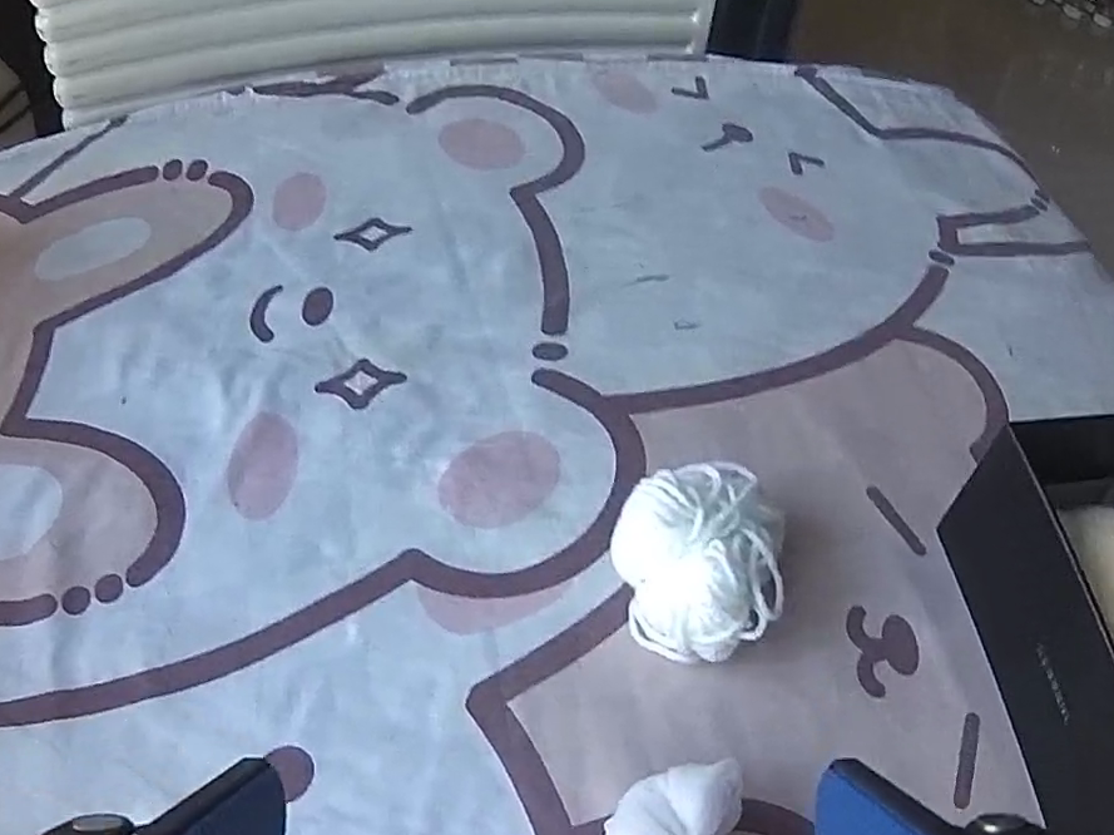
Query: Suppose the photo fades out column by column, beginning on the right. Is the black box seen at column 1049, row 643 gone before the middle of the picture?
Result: yes
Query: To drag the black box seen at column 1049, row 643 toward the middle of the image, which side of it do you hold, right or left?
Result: left
